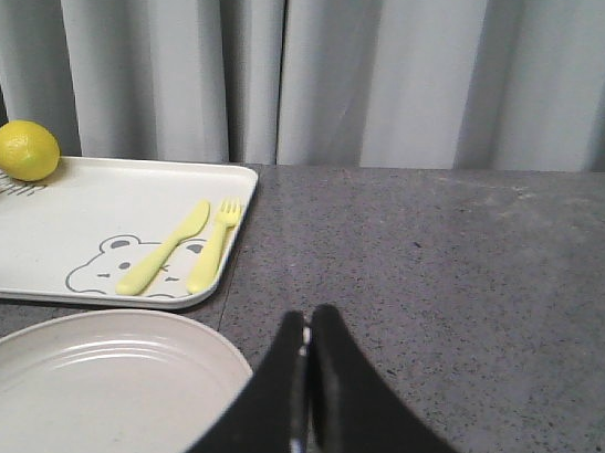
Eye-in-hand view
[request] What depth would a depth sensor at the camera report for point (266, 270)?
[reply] About 47.9 cm.
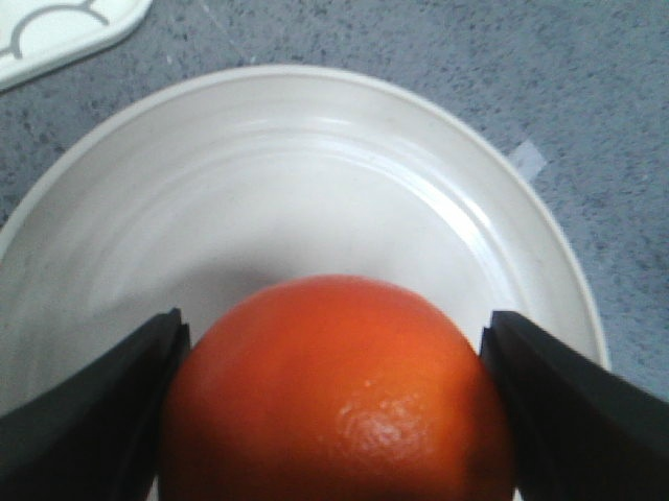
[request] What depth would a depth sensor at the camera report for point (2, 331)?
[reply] About 13.1 cm.
